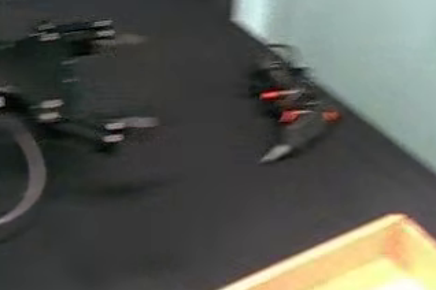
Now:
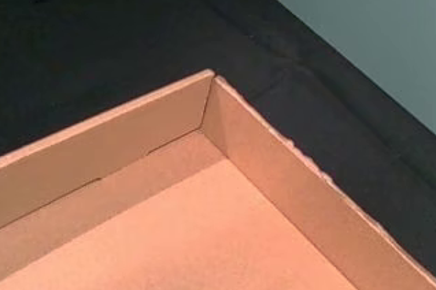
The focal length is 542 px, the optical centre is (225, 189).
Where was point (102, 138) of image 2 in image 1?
[335, 255]
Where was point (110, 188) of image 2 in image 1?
[333, 288]
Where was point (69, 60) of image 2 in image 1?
[294, 205]
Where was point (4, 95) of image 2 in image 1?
[259, 226]
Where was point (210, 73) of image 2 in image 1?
[398, 215]
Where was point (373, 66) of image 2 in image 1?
out of view
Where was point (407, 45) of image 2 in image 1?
out of view
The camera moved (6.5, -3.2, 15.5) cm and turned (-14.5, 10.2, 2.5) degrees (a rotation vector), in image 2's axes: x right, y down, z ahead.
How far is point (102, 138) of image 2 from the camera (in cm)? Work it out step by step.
Same point in image 1: (335, 255)
Lens distortion: small
Corrected for the turn = (335, 255) rotated by (14.5, -10.2, -2.5) degrees = (236, 114)
Shift in x = 236 - 102 = 134 px
Pixels from centre = 236 - 225 = 11 px
Depth = (focal length * move right - pixels from centre * move ahead) / shift = (542 * 6.5 - 11 * 15.5) / 134 = (3523 - 170.5) / 134 = 3352.5 / 134 = 25.0 cm
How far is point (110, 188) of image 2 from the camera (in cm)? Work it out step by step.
Same point in image 1: (333, 288)
Lens distortion: small
Corrected for the turn = (333, 288) rotated by (14.5, -10.2, -2.5) degrees = (235, 146)
Shift in x = 235 - 110 = 125 px
Pixels from centre = 235 - 225 = 10 px
Depth = (focal length * move right - pixels from centre * move ahead) / shift = (542 * 6.5 - 10 * 15.5) / 125 = (3523 - 155) / 125 = 3368 / 125 = 26.9 cm
